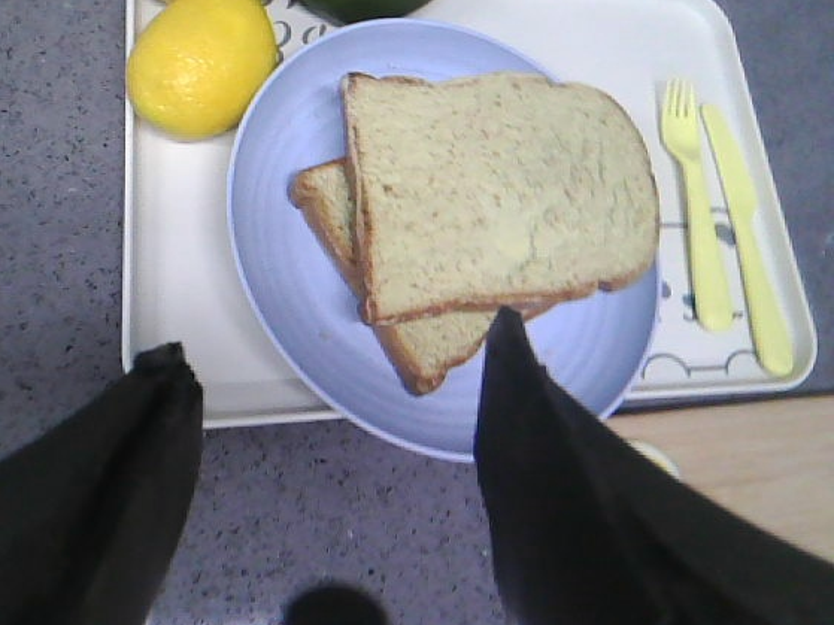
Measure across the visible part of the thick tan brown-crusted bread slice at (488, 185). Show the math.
True size: about 14.1 cm
Endpoints: (355, 199), (649, 169)
Size in the image = sqrt((649 - 355)^2 + (199 - 169)^2) = 296 px
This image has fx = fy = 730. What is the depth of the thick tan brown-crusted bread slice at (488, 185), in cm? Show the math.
Distance from the camera = focal length * true size / size in the image = 730 * 14.1 / 296 = 34.8 cm
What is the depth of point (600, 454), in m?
0.087
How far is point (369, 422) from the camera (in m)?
0.293
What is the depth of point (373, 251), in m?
0.310
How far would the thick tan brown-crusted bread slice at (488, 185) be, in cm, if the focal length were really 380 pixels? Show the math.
Distance from the camera = focal length * true size / size in the image = 380 * 14.1 / 296 = 18.1 cm
